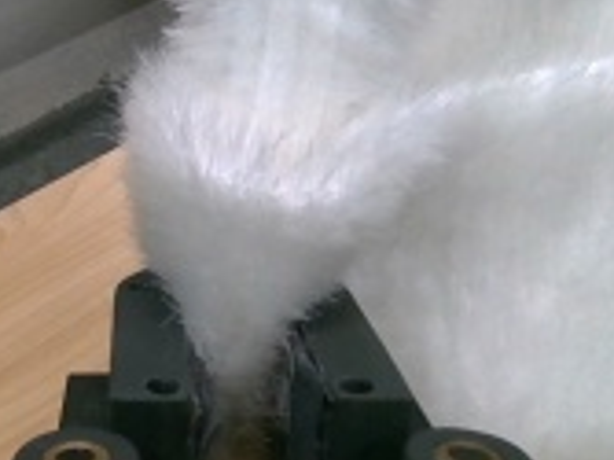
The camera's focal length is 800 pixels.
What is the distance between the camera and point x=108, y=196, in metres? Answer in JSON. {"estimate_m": 0.435}
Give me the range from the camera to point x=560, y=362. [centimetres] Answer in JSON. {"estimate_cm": 15.5}
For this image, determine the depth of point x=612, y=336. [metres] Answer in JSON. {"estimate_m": 0.154}
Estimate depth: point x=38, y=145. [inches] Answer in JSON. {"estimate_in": 56.0}
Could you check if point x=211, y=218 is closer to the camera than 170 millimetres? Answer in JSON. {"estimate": true}
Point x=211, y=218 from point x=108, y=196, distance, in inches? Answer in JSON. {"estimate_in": 14.0}
